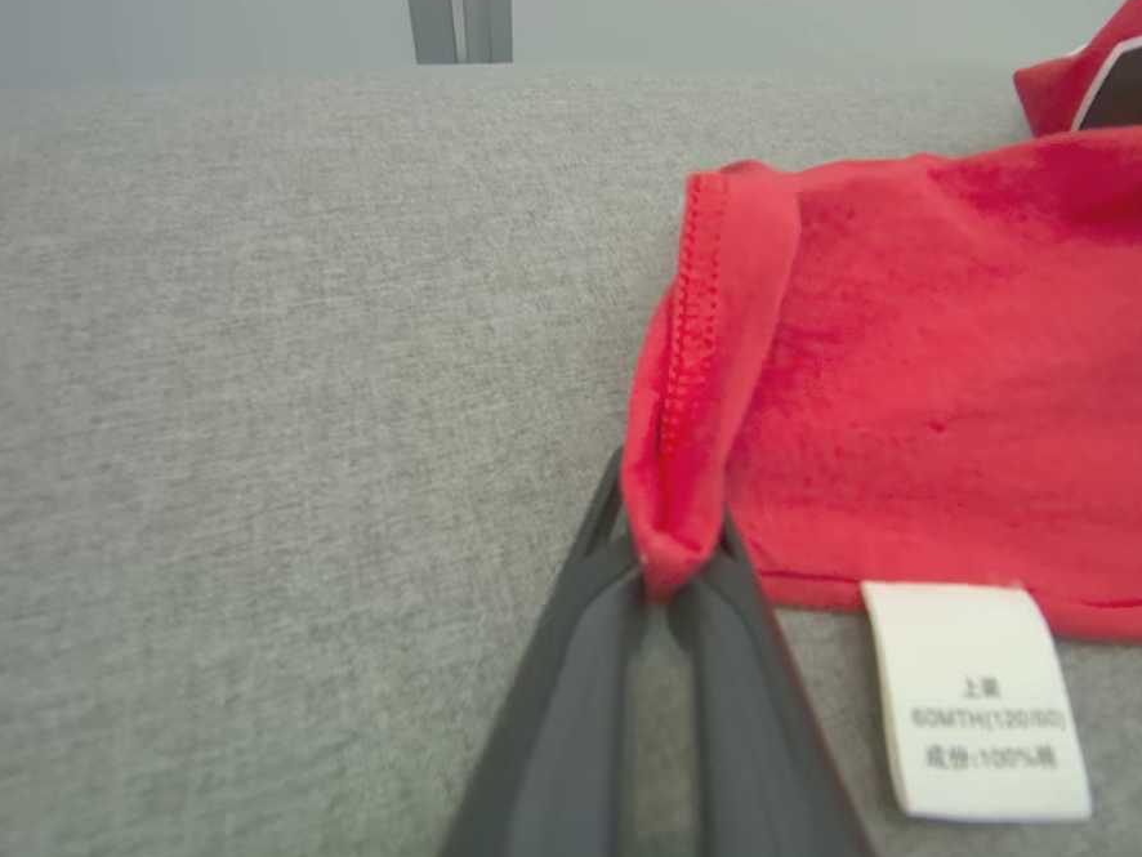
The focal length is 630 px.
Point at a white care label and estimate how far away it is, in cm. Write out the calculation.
Location: (981, 702)
Edges: (962, 585), (995, 822)
Apparent span = sqrt((995 - 962)^2 + (822 - 585)^2) = 239 px
True span ≈ 3.2 cm
Distance from the camera = focal length * true span / apparent span = 630 * 3.2 / 239 = 8.4 cm
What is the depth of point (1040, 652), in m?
0.090
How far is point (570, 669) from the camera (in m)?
0.064
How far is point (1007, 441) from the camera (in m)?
0.111
